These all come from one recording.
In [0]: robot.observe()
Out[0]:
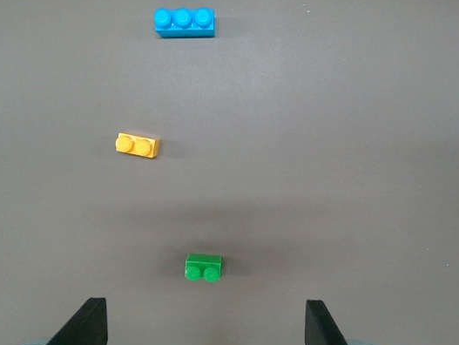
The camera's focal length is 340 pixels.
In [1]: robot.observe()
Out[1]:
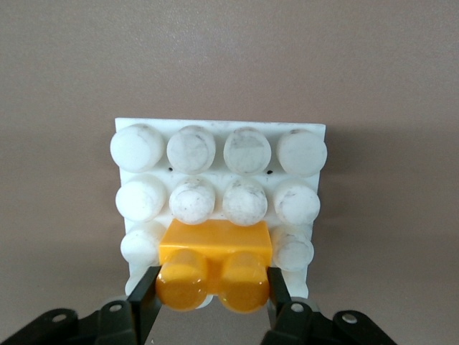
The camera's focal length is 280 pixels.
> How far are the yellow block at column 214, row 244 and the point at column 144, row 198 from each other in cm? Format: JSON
{"estimate_cm": 5.5}
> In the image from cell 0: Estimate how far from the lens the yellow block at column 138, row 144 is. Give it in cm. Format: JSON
{"estimate_cm": 55.7}
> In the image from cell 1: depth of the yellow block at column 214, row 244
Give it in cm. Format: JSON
{"estimate_cm": 15.5}
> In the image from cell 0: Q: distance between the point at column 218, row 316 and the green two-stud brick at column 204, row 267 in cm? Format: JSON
{"estimate_cm": 13.0}
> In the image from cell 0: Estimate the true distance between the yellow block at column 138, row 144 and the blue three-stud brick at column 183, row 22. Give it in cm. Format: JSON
{"estimate_cm": 20.8}
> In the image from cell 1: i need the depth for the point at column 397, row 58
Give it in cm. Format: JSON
{"estimate_cm": 16.4}
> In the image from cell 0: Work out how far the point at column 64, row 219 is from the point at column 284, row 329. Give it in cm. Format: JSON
{"estimate_cm": 46.9}
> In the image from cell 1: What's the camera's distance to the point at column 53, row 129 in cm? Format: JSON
{"estimate_cm": 17.6}
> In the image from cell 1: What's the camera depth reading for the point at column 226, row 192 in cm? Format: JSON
{"estimate_cm": 17.6}
